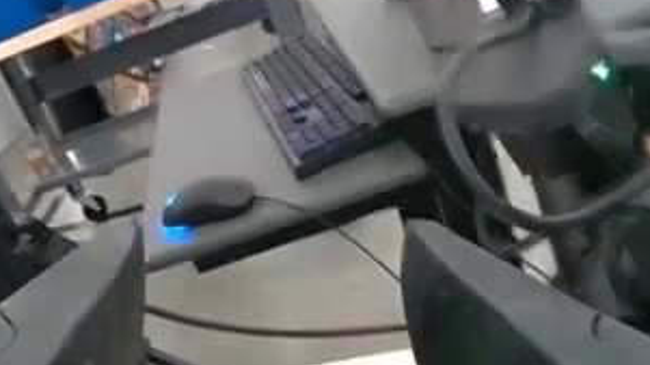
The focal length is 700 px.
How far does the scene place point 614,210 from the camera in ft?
1.05

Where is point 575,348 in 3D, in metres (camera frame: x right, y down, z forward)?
(0.024, 0.016, 0.074)

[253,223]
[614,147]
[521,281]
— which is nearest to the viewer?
[521,281]

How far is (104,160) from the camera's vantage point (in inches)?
105.21

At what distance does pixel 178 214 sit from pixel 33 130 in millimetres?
2174

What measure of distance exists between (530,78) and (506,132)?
28 millimetres

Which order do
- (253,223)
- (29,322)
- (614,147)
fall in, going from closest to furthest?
(29,322) → (614,147) → (253,223)

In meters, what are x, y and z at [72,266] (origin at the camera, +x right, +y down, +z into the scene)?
(-0.031, 0.010, 0.083)

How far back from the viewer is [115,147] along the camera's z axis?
2.70 m

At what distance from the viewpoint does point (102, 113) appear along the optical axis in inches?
119.95

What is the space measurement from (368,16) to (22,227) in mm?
732

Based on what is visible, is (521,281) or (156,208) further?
(156,208)

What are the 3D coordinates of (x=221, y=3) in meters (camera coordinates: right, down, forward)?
(-0.405, -0.698, 2.659)

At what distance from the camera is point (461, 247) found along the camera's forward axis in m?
0.10

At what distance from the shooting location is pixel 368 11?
1058mm

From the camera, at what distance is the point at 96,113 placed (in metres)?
3.00

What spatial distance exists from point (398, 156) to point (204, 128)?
1.190ft

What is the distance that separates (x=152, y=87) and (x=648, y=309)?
11.565ft

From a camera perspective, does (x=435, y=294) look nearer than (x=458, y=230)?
Yes

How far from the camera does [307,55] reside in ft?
3.67

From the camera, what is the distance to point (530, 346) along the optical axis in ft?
0.26

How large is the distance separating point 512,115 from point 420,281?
0.22 m

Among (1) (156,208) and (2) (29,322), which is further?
(1) (156,208)
